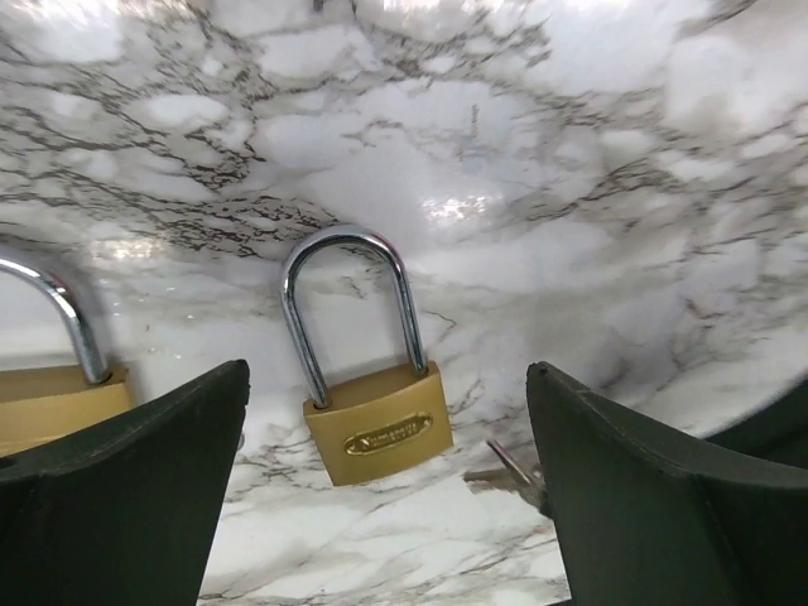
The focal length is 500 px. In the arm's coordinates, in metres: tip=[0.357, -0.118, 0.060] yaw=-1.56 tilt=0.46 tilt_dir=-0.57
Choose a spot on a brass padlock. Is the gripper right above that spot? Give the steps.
Brass padlock: pixel (376, 423)
Spot straight below the gripper: (358, 301)
Error right in the picture ≈ 0.002 m
Error up in the picture ≈ -0.048 m
Picture right, in the arm's axes = (cos(yaw), sin(yaw)) = (cos(-1.56), sin(-1.56)) = (0.011, -1.000)
Picture up, in the arm's axes = (-sin(yaw), cos(yaw)) = (1.000, 0.011)
Move = error right × picture right + error up × picture up = 0.002 × (0.011, -1.000) + (-0.048) × (1.000, 0.011) = (-0.048, -0.003) m
Target = tip + move = (0.357, -0.118) + (-0.048, -0.003) = (0.309, -0.121) m
Distance to move = √((-0.048)² + (-0.003)²) = 0.048 m
Lined up (within 0.02 m)? 0.048 ≥ 0.02, so no
